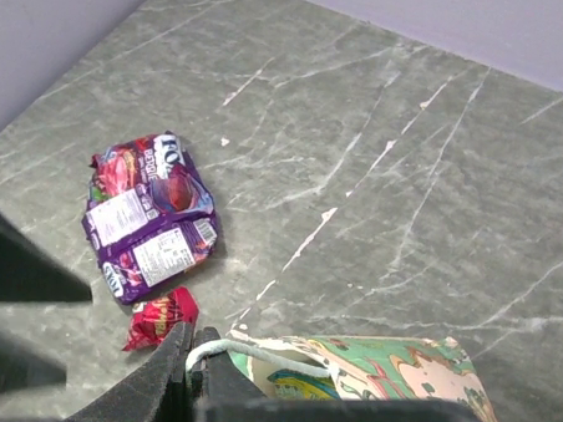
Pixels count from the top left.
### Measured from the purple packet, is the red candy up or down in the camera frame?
down

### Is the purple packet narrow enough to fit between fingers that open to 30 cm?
yes

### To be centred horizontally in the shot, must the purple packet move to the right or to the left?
right

